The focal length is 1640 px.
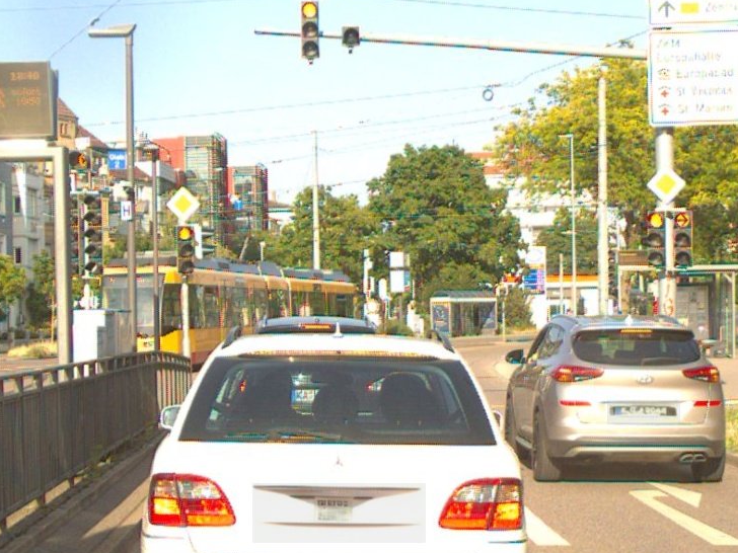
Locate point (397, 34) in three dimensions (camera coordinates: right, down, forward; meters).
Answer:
(0.44, -3.49, 24.89)

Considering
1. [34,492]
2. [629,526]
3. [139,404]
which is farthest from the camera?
[139,404]

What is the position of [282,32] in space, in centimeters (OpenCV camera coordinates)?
(-130, -348, 2465)

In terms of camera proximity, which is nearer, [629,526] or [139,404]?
[629,526]

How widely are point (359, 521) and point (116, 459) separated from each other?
924 cm

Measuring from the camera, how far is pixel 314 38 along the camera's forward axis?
80.4 ft

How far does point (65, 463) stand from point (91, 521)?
0.97 m

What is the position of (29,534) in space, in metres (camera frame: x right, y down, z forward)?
(-2.13, 1.55, 10.25)

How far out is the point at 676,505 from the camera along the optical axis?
1424 centimetres

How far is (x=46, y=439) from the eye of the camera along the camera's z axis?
11.7 m

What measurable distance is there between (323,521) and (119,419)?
31.8 feet

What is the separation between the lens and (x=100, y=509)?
40.9ft

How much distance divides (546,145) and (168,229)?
158 feet

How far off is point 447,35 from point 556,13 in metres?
1.67

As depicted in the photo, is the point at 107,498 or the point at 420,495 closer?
the point at 420,495

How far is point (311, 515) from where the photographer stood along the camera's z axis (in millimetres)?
6990

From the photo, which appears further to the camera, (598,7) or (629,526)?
(598,7)

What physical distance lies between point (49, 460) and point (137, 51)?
27.2ft

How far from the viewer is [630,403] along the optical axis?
16.0 meters

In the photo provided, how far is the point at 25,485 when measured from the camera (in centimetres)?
1089

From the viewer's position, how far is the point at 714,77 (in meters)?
24.5

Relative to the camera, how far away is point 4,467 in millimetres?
10226

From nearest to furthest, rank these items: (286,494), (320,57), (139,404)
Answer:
(286,494)
(139,404)
(320,57)
